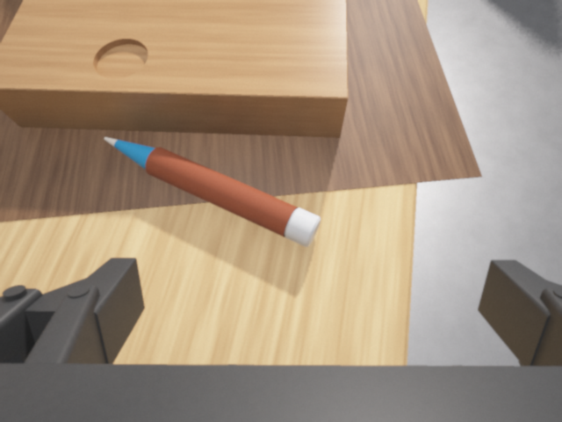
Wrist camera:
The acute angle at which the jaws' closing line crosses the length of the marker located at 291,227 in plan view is 26 degrees.
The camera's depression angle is 66 degrees.
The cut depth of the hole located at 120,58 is 0.4 centimeters.
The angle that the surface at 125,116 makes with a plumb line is 0 degrees.
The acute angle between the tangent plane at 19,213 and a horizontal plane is 0 degrees.
